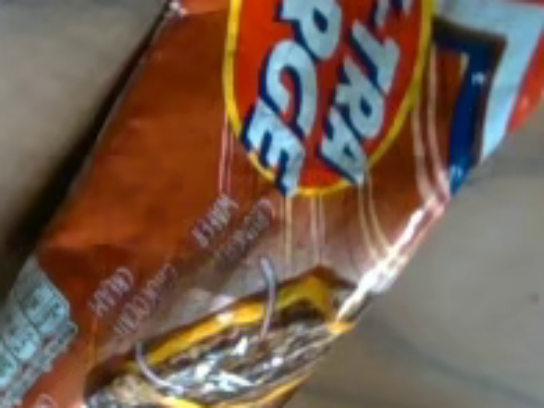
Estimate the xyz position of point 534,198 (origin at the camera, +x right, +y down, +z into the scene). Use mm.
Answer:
(42, -1, 152)

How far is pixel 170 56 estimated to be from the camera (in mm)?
101

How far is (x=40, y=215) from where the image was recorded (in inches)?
4.62

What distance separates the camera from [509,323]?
179 mm

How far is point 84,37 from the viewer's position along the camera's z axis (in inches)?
3.98

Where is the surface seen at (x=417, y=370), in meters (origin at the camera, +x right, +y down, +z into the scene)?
(0.029, 0.033, 0.182)

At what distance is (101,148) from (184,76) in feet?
0.045

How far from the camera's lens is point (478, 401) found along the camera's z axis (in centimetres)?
20.0

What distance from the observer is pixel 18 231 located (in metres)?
0.118

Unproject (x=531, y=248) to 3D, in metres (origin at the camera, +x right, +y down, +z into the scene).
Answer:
(0.045, 0.008, 0.163)

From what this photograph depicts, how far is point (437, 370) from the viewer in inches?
7.26

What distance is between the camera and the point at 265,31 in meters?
0.098

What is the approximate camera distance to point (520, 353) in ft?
0.623

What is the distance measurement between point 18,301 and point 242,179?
0.110 feet
